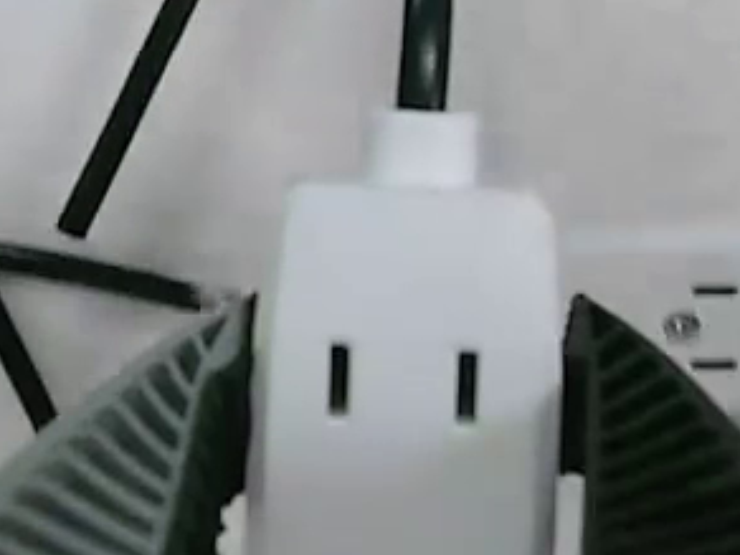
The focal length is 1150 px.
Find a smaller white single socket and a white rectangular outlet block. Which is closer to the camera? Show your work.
Smaller white single socket: at (723, 323), depth: about 18.1 cm
White rectangular outlet block: at (401, 497), depth: about 11.2 cm
Compare the depths: 11.2 < 18.1
Answer: white rectangular outlet block
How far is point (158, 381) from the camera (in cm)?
11.3
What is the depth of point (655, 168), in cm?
17.6
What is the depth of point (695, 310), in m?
0.181
